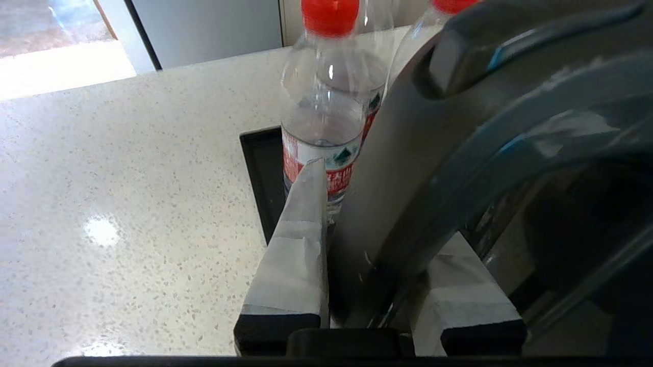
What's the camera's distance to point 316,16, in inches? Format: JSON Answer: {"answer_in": 7.4}
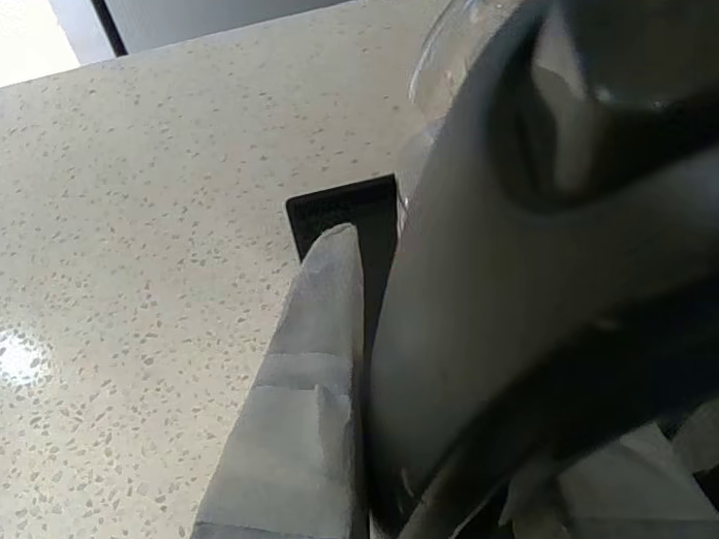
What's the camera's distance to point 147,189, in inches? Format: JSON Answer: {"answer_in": 15.6}
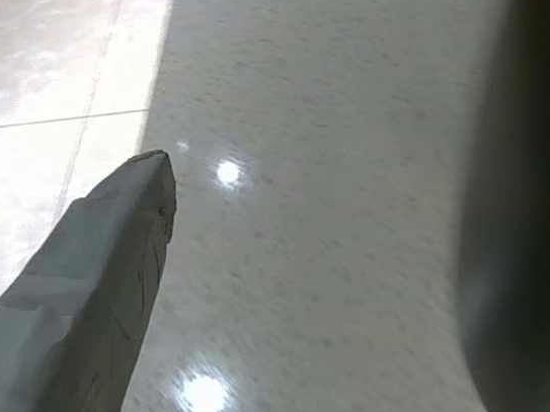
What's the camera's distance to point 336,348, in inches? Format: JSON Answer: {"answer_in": 10.1}
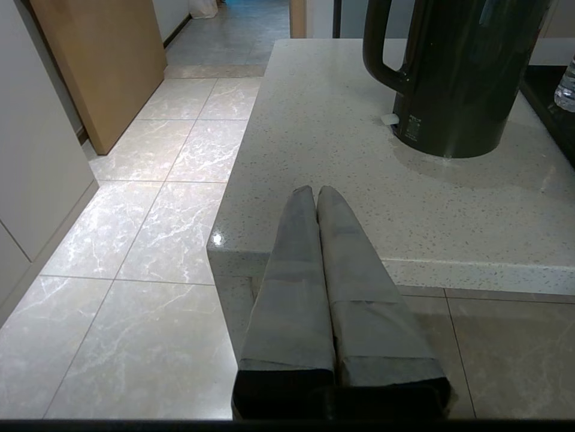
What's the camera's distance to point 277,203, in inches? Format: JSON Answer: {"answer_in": 14.7}
